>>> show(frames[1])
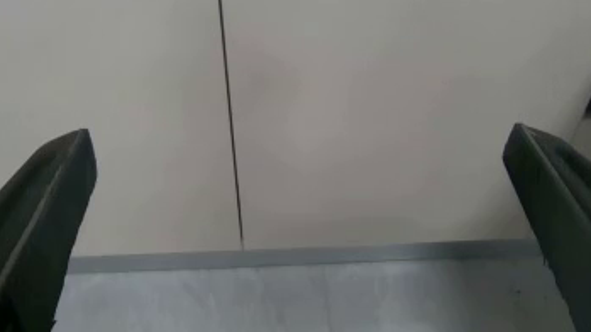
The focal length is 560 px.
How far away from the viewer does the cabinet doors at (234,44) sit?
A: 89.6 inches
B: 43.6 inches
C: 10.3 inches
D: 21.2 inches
D
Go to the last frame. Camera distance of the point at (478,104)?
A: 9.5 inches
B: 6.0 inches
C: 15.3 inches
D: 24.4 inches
D
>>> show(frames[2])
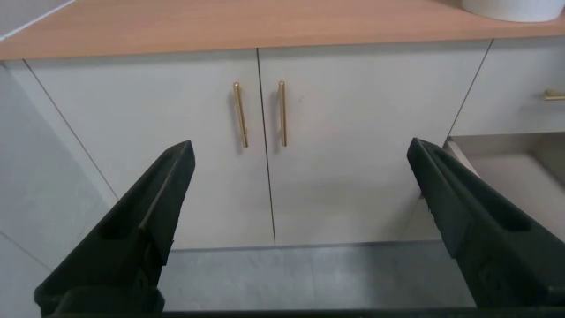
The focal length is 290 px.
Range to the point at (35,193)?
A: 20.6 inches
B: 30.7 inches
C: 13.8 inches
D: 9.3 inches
A
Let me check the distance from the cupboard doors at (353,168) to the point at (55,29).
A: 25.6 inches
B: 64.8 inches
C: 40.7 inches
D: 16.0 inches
A
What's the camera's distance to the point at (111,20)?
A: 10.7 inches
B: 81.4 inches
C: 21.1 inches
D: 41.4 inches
C
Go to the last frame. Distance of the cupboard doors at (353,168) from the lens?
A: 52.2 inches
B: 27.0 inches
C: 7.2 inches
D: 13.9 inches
B
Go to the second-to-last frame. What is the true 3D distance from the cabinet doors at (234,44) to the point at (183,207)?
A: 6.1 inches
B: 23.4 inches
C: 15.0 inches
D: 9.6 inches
D
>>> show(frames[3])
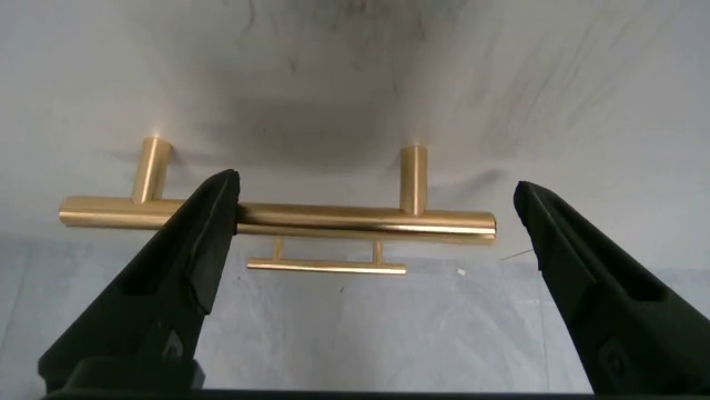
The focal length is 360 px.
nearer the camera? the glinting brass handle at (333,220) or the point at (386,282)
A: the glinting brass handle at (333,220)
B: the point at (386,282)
A
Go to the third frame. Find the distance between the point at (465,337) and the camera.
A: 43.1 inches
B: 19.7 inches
B
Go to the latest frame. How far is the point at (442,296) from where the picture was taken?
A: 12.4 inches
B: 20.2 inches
B
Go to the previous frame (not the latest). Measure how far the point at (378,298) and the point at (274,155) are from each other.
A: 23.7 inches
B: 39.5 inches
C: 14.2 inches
A
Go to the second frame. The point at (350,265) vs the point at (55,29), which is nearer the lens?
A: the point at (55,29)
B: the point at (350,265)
A
